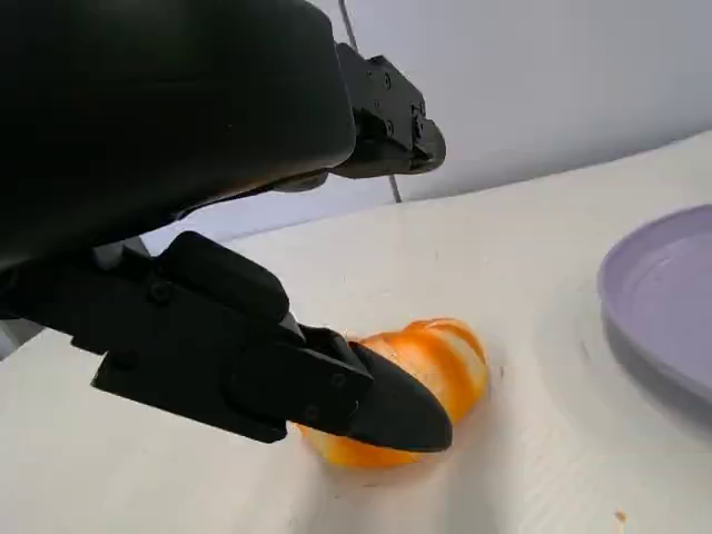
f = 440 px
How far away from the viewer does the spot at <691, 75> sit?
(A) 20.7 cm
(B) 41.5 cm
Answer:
(B) 41.5 cm
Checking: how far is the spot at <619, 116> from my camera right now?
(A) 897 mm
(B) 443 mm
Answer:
(B) 443 mm
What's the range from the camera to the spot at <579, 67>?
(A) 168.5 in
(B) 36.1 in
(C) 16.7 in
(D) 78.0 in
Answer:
(C) 16.7 in
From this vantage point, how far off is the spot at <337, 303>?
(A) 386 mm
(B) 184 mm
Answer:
(A) 386 mm
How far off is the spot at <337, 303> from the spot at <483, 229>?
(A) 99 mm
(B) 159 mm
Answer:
(B) 159 mm
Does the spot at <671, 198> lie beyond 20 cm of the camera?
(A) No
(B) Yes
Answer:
(B) Yes
